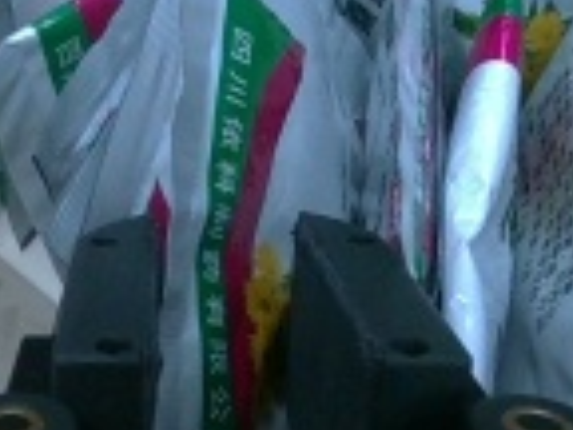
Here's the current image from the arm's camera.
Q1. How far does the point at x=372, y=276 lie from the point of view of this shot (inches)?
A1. approx. 3.4 inches

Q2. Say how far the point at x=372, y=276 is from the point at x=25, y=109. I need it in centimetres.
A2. approx. 5.2 centimetres

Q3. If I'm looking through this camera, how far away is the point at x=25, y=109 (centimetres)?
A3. approx. 11.0 centimetres

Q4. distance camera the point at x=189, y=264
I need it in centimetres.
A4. approx. 8.9 centimetres

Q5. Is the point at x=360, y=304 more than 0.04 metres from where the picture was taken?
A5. yes

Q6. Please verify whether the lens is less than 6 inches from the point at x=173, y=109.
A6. yes

